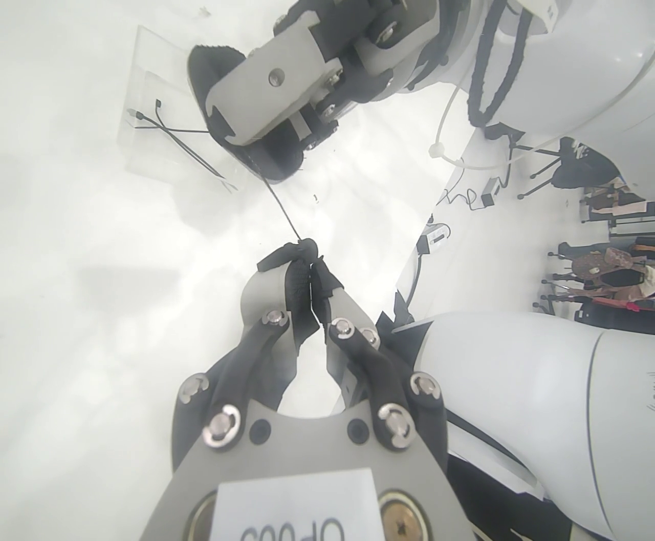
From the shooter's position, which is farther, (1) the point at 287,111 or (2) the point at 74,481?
(2) the point at 74,481

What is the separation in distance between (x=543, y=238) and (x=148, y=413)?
4454mm

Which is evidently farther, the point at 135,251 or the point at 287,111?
the point at 135,251

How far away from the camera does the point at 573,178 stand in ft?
7.133

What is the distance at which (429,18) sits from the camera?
0.333 feet

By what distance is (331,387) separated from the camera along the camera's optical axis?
1.079ft

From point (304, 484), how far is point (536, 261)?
165.38 inches

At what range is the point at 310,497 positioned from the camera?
0.050 meters

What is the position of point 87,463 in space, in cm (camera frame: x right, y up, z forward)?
(-18.7, -16.0, 18.8)

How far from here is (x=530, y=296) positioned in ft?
9.570

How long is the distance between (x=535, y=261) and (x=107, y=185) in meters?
4.185

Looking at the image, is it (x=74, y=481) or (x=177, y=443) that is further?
(x=74, y=481)

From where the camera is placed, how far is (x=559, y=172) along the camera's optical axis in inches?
87.90

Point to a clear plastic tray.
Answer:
[149,92]

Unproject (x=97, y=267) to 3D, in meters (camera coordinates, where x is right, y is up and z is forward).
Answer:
(-0.181, 0.001, 0.189)

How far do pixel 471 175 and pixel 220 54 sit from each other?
2451 mm

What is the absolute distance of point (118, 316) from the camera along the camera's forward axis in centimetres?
19.8

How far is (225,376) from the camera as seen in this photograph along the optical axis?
0.237 feet

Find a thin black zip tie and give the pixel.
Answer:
(282,207)
